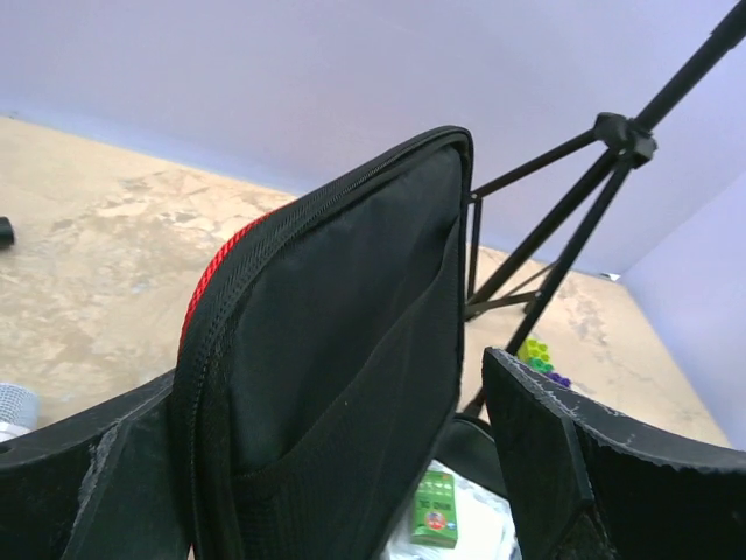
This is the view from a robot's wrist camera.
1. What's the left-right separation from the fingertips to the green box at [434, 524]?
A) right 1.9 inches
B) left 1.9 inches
A) right 1.9 inches
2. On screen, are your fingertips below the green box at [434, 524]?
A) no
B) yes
A) no
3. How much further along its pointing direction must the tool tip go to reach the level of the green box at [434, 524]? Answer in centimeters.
1.1 centimeters
